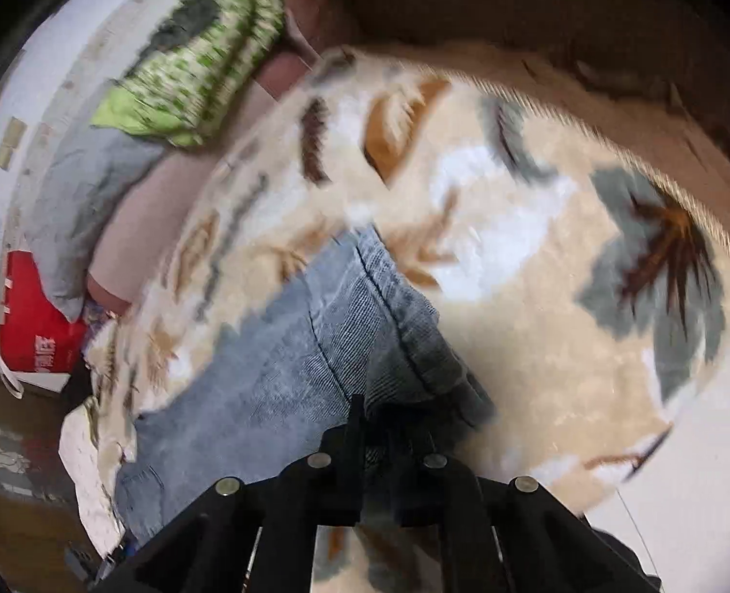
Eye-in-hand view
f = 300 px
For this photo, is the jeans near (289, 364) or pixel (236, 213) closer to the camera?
the jeans near (289, 364)
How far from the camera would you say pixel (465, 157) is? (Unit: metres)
approx. 0.209 metres
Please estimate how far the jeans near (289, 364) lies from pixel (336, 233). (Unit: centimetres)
approx. 11.8 centimetres
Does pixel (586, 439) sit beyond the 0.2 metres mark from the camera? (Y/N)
N
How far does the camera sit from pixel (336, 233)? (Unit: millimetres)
approx. 253 millimetres
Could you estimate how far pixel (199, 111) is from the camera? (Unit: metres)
approx. 0.395 metres
